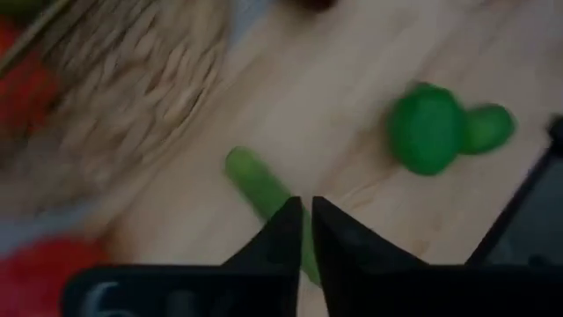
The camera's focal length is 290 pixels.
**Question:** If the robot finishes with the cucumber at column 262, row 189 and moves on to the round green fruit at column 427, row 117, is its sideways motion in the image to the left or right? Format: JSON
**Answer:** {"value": "right"}

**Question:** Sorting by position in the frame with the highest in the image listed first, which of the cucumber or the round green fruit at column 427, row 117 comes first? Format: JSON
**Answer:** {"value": "the round green fruit"}

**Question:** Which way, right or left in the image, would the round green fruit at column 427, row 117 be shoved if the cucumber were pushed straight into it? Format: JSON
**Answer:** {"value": "right"}

